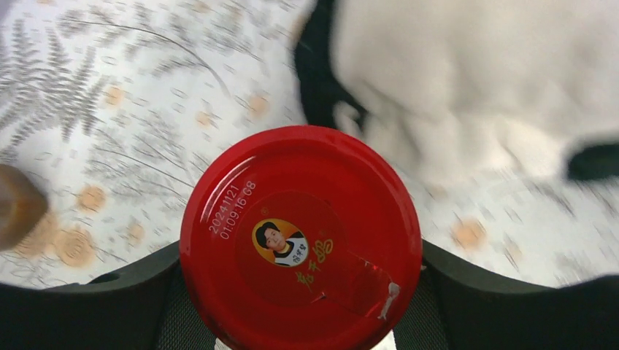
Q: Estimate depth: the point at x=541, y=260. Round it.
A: 20 cm
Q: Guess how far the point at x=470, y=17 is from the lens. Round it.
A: 11 cm
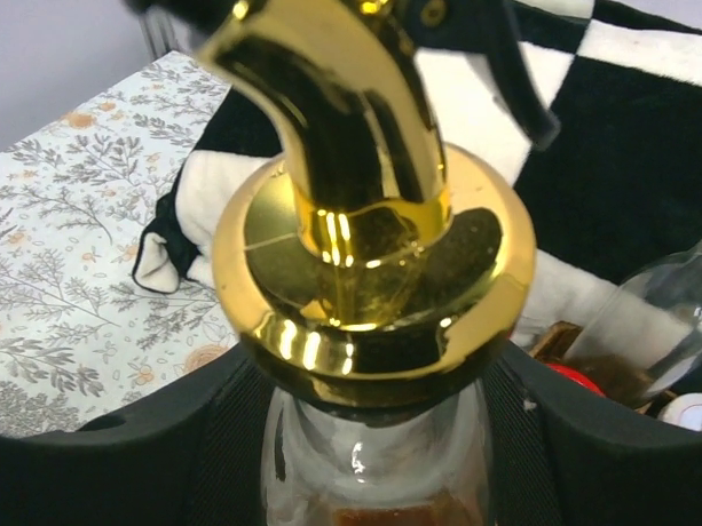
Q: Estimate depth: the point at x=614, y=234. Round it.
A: 31 cm
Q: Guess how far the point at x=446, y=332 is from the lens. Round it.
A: 7 cm
